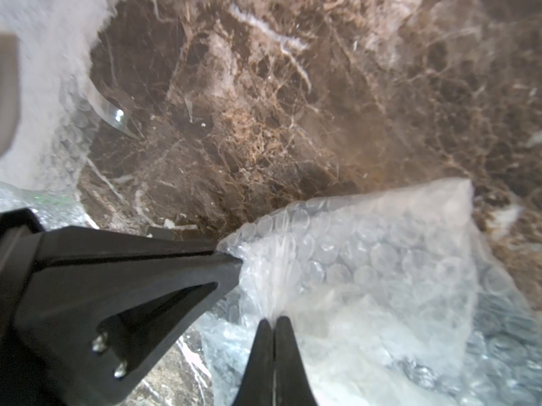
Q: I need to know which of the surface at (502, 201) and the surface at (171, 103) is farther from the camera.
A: It would be the surface at (171, 103).
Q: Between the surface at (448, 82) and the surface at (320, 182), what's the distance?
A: It's about 0.066 m.
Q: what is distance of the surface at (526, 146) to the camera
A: I'd say 0.088 m.
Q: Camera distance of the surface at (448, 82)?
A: 0.093 m from the camera.
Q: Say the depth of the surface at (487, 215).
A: Roughly 0.097 m.
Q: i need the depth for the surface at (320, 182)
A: I'd say 0.119 m.
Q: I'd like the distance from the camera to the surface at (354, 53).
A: Somewhere near 0.103 m.
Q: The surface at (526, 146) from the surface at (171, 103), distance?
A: My estimate is 0.176 m.
